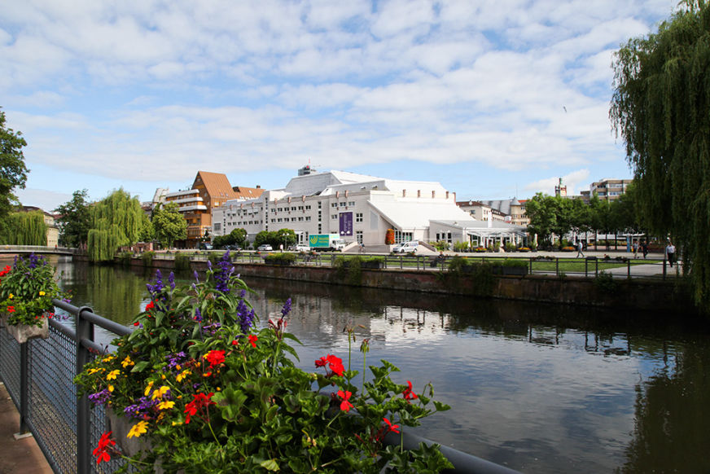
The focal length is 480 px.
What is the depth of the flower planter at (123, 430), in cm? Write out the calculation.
Edges: (107, 408), (147, 450)
Real span: about 25.1 cm
Span in pixels = sqrt((147 - 107)^2 + (450 - 408)^2) = 58 px
Distance = focal length * real span / span in pixels = 480 * 25.1 / 58 = 207.7 cm
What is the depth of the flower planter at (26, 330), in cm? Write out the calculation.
Edges: (5, 327), (48, 324)
Real span: about 37.0 cm
Span in pixels = sqrt((48 - 5)^2 + (327 - 324)^2) = 43 px
Distance = focal length * real span / span in pixels = 480 * 37.0 / 43 = 413.0 cm
